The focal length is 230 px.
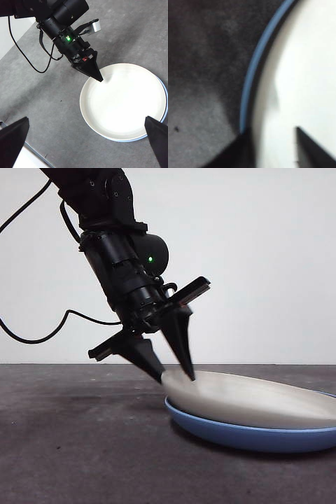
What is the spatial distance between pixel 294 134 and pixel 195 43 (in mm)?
95

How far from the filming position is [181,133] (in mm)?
145

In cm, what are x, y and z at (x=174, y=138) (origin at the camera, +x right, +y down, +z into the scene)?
(-4.7, 3.3, 14.3)

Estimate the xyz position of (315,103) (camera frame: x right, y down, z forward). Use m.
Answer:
(0.048, 0.015, 0.167)

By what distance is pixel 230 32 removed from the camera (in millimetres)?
138

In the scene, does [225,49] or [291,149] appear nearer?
[225,49]

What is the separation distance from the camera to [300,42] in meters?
0.14

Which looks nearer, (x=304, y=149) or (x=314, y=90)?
(x=304, y=149)

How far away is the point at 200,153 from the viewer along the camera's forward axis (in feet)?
0.51

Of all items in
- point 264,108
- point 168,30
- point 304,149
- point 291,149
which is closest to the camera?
point 304,149

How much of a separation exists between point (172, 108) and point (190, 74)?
22 millimetres

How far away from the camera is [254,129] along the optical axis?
0.15 m

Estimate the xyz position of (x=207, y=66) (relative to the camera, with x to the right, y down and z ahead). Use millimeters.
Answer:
(-26, -11, 138)

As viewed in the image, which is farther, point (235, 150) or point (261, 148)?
point (261, 148)

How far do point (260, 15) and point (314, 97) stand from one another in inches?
2.82

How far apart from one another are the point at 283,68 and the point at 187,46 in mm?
60

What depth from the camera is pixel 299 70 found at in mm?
151

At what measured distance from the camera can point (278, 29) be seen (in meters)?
0.14

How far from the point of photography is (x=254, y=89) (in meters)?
0.15

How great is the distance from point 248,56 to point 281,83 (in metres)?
0.03

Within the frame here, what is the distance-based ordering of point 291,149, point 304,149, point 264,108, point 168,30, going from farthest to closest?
point 291,149 > point 264,108 > point 168,30 > point 304,149

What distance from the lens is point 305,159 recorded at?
0.10m

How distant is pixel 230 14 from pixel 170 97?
5.9 cm
